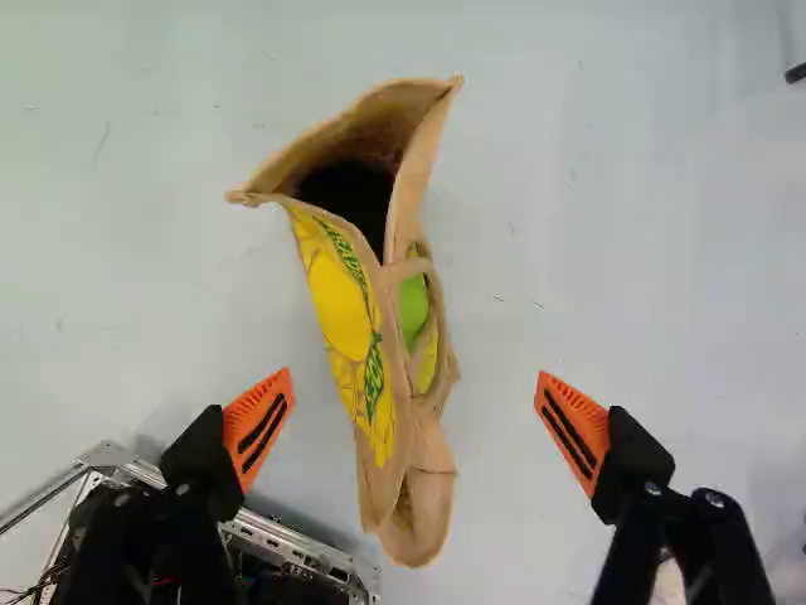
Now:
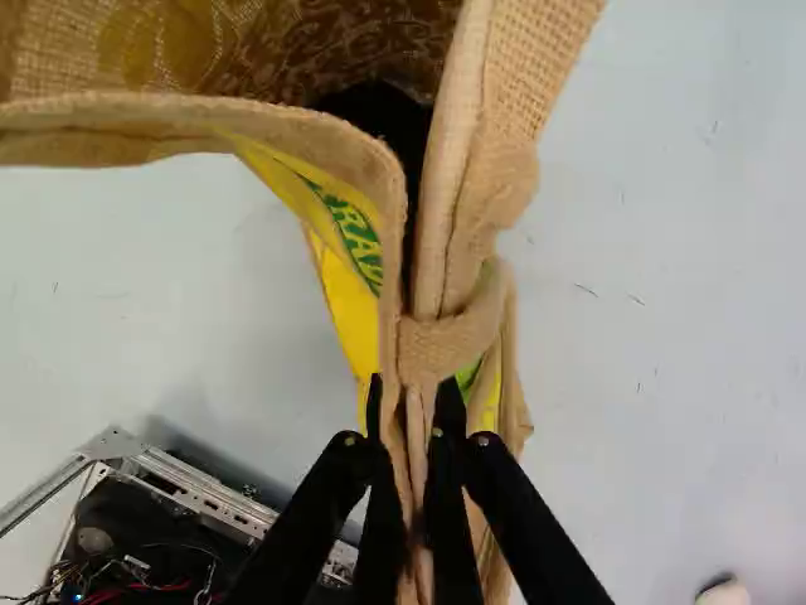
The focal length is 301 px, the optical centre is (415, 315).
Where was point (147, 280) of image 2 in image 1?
[142, 312]
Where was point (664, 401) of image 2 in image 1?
[576, 385]
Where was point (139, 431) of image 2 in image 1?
[126, 449]
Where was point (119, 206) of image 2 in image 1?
[121, 254]
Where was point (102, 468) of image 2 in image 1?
[96, 476]
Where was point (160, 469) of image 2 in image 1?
[148, 477]
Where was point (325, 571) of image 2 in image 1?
[296, 562]
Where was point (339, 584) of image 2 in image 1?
[310, 574]
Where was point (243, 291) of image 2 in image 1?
[223, 317]
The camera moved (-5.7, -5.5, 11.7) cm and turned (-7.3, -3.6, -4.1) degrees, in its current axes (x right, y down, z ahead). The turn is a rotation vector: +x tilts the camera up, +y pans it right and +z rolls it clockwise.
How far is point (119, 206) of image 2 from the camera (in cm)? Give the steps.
In image 1: (121, 254)
Lens distortion: too large to triangulate
Depth ≈ 40.4 cm
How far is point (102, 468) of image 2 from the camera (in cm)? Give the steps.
In image 1: (96, 476)
Lens distortion: too large to triangulate
Depth ≈ 40.9 cm
